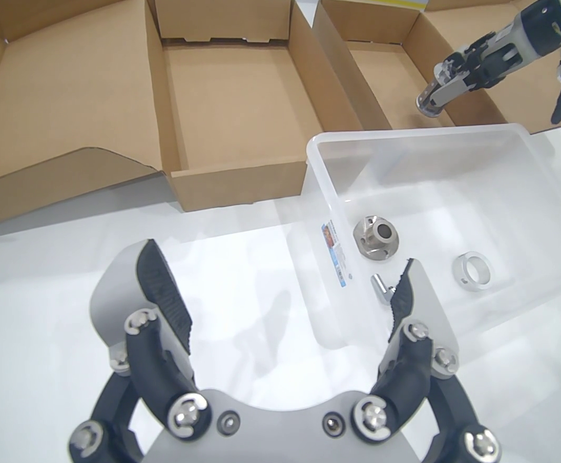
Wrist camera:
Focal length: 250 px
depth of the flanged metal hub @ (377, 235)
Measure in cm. Depth: 29.4 cm.
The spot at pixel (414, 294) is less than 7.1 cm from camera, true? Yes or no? no
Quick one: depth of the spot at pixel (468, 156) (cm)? It's 33.7 cm away.
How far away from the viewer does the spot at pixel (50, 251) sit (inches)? Approximately 9.3 in.
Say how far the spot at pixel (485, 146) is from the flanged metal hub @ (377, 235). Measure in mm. It's about 188 mm.
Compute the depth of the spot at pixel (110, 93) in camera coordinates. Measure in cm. It's 25.7 cm away.
